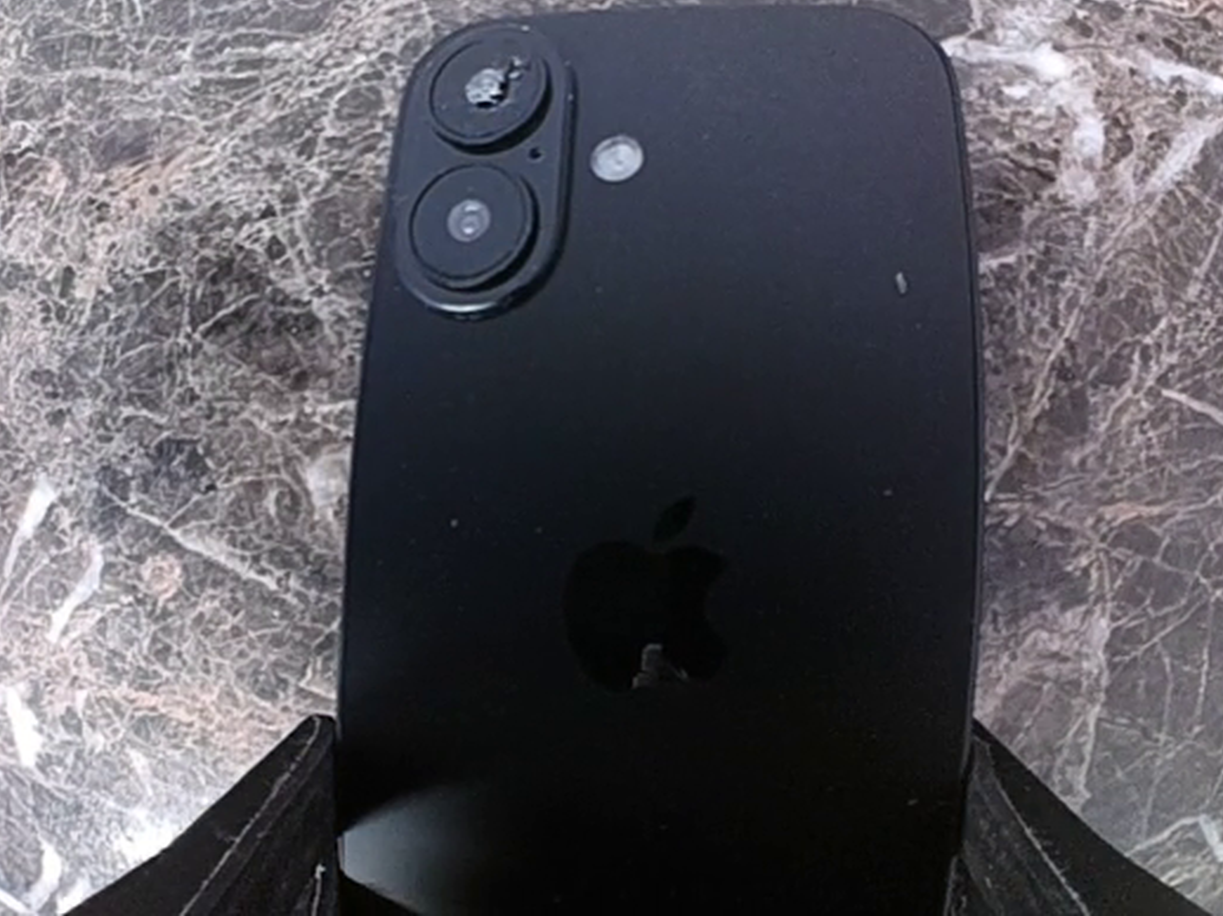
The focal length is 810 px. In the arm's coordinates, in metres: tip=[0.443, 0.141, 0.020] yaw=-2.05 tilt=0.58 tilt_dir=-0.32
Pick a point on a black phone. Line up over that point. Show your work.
Black phone: pixel (657, 655)
Going straight down, the gripper lands at: (629, 761)
Error right in the picture ≈ 0.005 m
Error up in the picture ≈ 0.017 m
Picture right, in the arm's axes = (cos(yaw), sin(yaw)) = (cos(-2.05), sin(-2.05)) = (-0.461, -0.887)
Picture up, in the arm's axes = (-sin(yaw), cos(yaw)) = (0.887, -0.461)
Move = error right × picture right + error up × picture up = 0.005 × (-0.461, -0.887) + 0.017 × (0.887, -0.461) = (0.013, -0.012) m
Target = tip + move = (0.443, 0.141) + (0.013, -0.012) = (0.456, 0.129) m
Length of the move = √(0.013² + (-0.012)²) = 0.018 m
Lined up before moving (within 0.02 m)? 0.018 < 0.02, so yes
